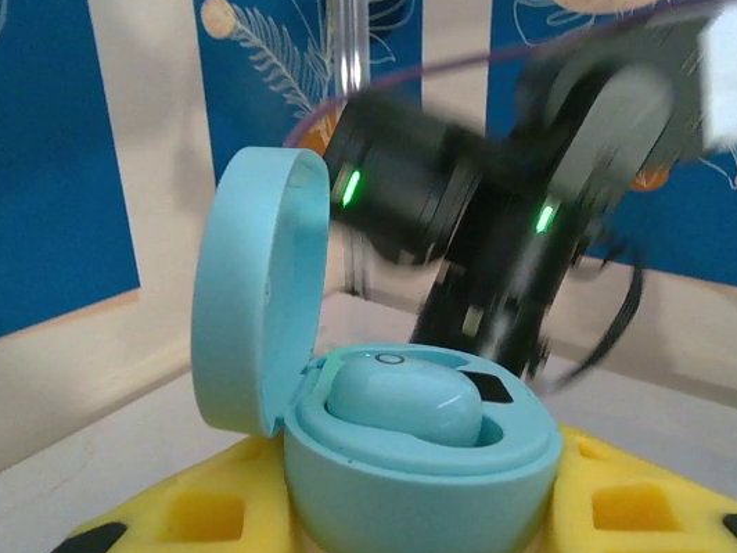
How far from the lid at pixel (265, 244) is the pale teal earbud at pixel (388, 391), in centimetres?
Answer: approximately 2.5 centimetres
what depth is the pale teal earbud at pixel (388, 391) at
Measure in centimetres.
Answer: approximately 7.0 centimetres
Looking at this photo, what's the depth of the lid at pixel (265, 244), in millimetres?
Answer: approximately 60 millimetres
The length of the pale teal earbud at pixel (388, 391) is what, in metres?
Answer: approximately 0.020 metres
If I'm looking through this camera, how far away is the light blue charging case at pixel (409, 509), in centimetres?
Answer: approximately 6.0 centimetres
